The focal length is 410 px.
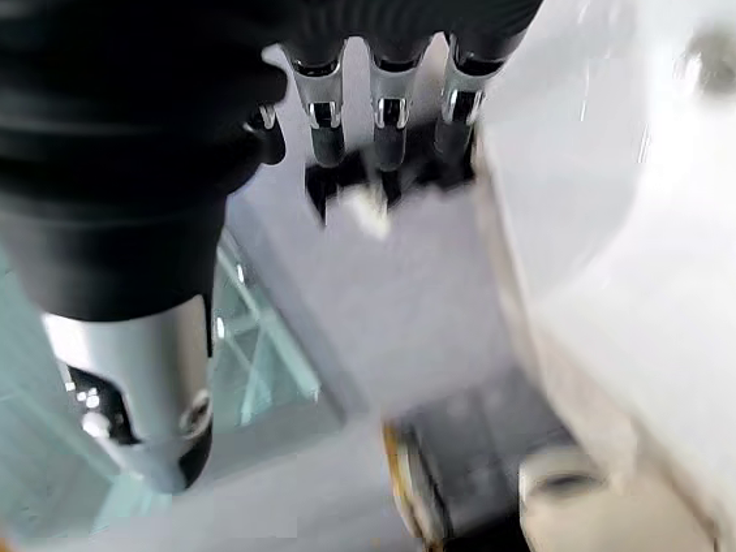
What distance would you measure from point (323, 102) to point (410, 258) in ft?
1.361

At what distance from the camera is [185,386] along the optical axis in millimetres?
81

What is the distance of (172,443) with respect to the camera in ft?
0.277

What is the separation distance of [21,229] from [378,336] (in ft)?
1.875

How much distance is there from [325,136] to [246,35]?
0.135 m

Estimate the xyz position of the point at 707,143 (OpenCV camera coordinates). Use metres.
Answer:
(0.250, -0.097, 0.308)

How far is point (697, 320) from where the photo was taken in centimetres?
34.0

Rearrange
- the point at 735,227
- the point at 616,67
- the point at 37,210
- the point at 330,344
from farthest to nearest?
1. the point at 330,344
2. the point at 616,67
3. the point at 735,227
4. the point at 37,210

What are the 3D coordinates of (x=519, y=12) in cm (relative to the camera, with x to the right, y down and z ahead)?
(3.2, -5.6, 9.0)

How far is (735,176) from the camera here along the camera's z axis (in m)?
0.292

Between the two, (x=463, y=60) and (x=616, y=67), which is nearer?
(x=463, y=60)

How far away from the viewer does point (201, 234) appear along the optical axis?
66mm

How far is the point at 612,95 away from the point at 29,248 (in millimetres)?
436

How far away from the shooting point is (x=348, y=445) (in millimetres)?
690

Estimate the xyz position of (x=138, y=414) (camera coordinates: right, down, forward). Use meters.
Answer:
(-0.044, 0.027, 0.078)

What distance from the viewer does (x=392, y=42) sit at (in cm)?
8.9

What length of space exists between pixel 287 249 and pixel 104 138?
0.512 m

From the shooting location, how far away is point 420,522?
64.3 cm

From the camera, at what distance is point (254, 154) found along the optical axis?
70 mm

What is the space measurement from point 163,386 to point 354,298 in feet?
1.673

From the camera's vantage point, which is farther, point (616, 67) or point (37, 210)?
point (616, 67)

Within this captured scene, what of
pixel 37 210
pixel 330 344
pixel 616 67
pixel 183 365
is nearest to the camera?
pixel 37 210

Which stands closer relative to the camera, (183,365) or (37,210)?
(37,210)
